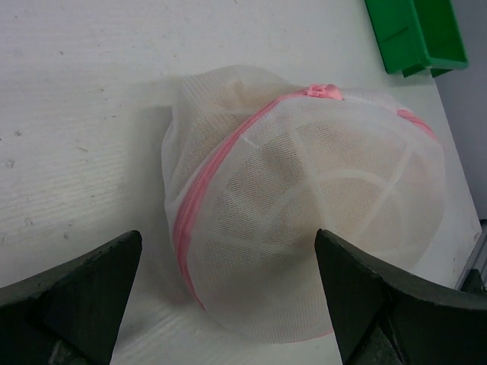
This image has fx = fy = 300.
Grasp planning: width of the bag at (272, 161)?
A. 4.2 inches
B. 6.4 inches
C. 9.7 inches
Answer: B.
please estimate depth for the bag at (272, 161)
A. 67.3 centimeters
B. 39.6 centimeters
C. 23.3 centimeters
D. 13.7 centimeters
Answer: D.
